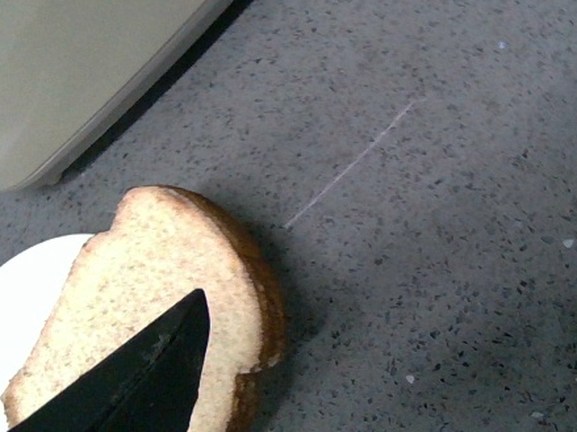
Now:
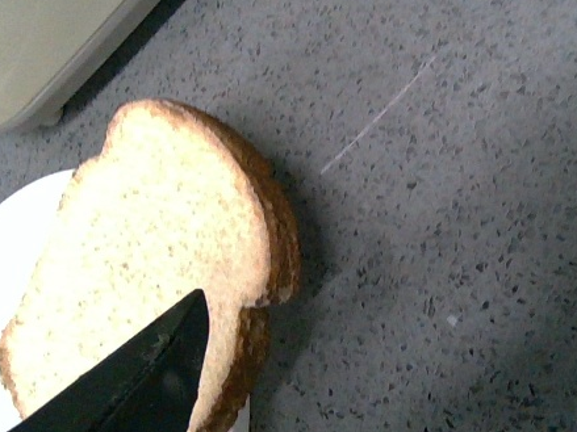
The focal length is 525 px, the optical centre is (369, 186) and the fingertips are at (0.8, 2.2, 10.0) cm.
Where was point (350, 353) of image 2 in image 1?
[325, 405]
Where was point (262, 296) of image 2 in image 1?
[255, 365]
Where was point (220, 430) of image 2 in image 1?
out of view
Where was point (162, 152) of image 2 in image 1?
[166, 233]
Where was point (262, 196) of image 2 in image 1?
[255, 279]
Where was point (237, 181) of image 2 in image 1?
[233, 265]
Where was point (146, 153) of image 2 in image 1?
[151, 232]
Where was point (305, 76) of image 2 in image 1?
[289, 158]
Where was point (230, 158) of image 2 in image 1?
[228, 245]
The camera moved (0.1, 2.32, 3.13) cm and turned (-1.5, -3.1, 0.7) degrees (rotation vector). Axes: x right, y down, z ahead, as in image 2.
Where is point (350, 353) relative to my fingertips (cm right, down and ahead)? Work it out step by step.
Same point in image 1: (325, 405)
Lens distortion: small
Without the rotation = (325, 405) rotated by (1.5, 3.1, -0.7) degrees = (356, 389)
Shift in y = 389 - 353 = 36 px
Pixels from centre = 389 - 186 = 203 px
Depth = (focal length × move down - pixels from centre × move ahead) / shift = (525 × 2.32 - 203 × 3.13) / 36 = (1218 - 635.39) / 36 = 582.61 / 36 = 16.2 cm
Right of the camera = (x - centre x) × depth / focal length = (350 - 369) × 16.2 / 525 = -0.6 cm
Down from the camera = (y - centre y) × depth / focal length = (353 - 186) × 16.2 / 525 = 5.2 cm
Offset = (right, down, depth) - fingertips = (-0.6, 5.2, 16.2) - (0.8, 2.2, 10.0) = (-1.4, 3.0, 6.2) cm
Is that point where the fingertips would close? no
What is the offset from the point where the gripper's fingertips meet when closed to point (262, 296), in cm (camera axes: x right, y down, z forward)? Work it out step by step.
Same point in image 1: (255, 365)
Lens distortion: small
Without the rotation = (255, 365) rotated by (1.5, 3.1, -0.7) degrees = (287, 349)
Shift in y = 349 - 296 = 53 px
Pixels from centre = 349 - 186 = 163 px
Depth = (focal length × move down - pixels from centre × move ahead) / shift = (525 × 2.32 - 163 × 3.13) / 53 = (1218 - 510.19) / 53 = 707.81 / 53 = 13.4 cm
Right of the camera = (x - centre x) × depth / focal length = (262 - 369) × 13.4 / 525 = -2.7 cm
Down from the camera = (y - centre y) × depth / focal length = (296 - 186) × 13.4 / 525 = 2.8 cm
Offset = (right, down, depth) - fingertips = (-2.7, 2.8, 13.4) - (0.8, 2.2, 10.0) = (-3.5, 0.6, 3.4) cm
Is that point where the fingertips would close? no
